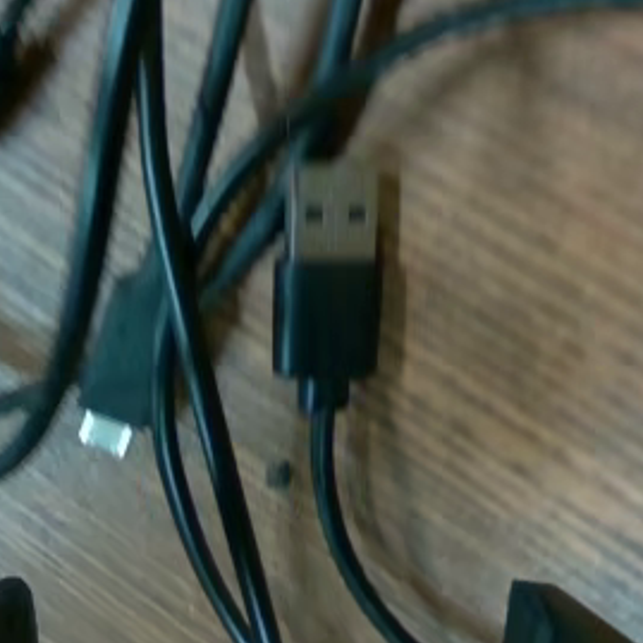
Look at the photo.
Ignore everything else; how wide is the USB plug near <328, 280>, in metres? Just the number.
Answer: 0.014
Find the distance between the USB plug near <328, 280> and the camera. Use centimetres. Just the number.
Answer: 10.5
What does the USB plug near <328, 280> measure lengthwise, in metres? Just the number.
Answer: 0.034
